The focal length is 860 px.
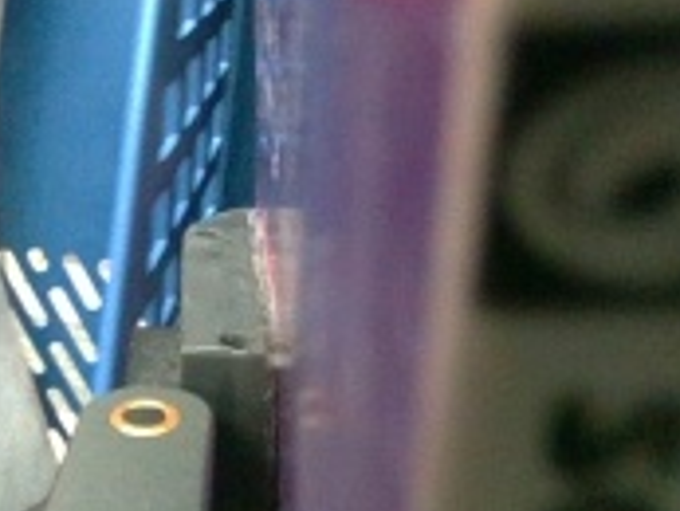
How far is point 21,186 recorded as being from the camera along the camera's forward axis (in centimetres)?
23.0

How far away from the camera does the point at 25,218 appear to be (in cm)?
23.4

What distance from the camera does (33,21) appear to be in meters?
0.208

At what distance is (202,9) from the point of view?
146mm

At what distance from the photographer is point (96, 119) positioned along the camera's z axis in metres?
0.221

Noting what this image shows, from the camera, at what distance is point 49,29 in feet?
0.686

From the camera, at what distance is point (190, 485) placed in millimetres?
71

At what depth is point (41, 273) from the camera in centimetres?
24.2

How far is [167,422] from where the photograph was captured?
0.079m
